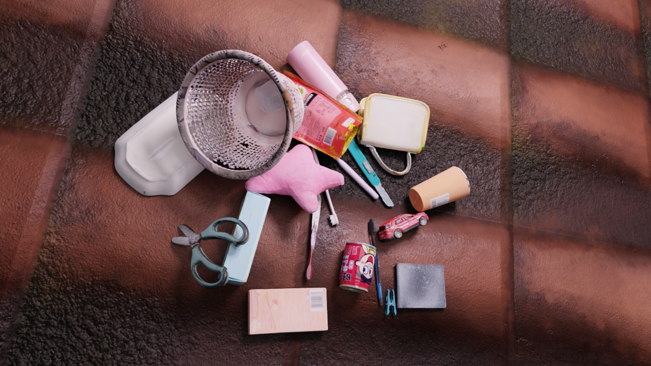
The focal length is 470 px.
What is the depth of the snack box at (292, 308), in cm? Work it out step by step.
Opposite edges: (248, 311), (327, 310)
True size ~ 15.7 cm
Apparent size = sqrt((327 - 248)**2 + (311 - 310)**2) = 79 px
Depth = focal length * true size / apparent size = 470 * 15.7 / 79 = 93.4 cm
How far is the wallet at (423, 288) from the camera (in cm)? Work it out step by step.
Opposite edges: (396, 285), (445, 285)
True size ~ 10.8 cm
Apparent size = 445 - 396 = 49 px
Depth = focal length * true size / apparent size = 470 * 10.8 / 49 = 103.6 cm
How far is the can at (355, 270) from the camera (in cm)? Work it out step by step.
Opposite edges: (357, 242), (358, 292)
True size ~ 10.3 cm
Apparent size = sqrt((358 - 357)**2 + (292 - 242)**2) = 50 px
Depth = focal length * true size / apparent size = 470 * 10.3 / 50 = 96.8 cm
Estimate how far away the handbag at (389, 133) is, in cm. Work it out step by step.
Opposite edges: (393, 95), (393, 175)
True size ~ 18.6 cm
Apparent size = 175 - 95 = 80 px
Depth = focal length * true size / apparent size = 470 * 18.6 / 80 = 109.3 cm
